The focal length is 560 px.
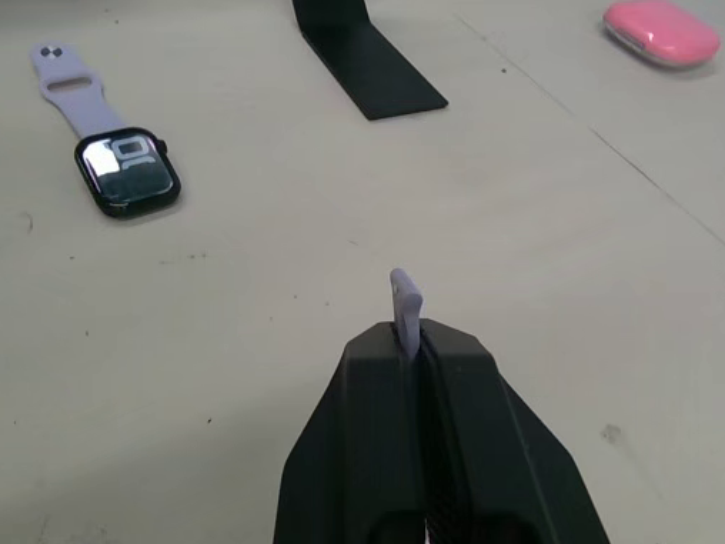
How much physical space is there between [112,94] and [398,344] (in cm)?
25.1

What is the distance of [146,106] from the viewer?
0.275 m

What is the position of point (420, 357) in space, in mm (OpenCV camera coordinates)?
(9, 13, 83)

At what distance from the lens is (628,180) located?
32.2 cm

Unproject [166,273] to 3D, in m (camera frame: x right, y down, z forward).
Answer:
(-0.077, 0.001, 0.215)

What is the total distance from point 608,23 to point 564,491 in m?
0.473

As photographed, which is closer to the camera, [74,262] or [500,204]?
[74,262]

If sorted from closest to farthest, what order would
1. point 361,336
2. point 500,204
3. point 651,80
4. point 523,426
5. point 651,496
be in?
point 523,426 → point 361,336 → point 651,496 → point 500,204 → point 651,80

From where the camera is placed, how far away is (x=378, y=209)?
0.864 feet

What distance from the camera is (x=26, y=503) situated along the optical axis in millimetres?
156

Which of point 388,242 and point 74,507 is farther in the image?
point 388,242

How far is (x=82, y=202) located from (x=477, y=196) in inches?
7.29

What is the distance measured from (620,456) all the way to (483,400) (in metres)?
0.163

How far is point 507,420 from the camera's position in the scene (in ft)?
0.223

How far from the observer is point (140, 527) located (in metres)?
0.158

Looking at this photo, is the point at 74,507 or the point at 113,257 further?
the point at 113,257

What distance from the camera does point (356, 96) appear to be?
1.044ft

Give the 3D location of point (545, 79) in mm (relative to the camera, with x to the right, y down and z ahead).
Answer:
(125, -131, 381)

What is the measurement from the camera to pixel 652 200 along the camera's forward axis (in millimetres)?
314

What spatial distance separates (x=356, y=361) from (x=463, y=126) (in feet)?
0.897

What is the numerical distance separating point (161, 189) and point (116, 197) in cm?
1.8

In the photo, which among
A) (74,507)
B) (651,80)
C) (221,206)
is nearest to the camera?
(74,507)

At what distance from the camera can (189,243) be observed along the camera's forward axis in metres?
0.227
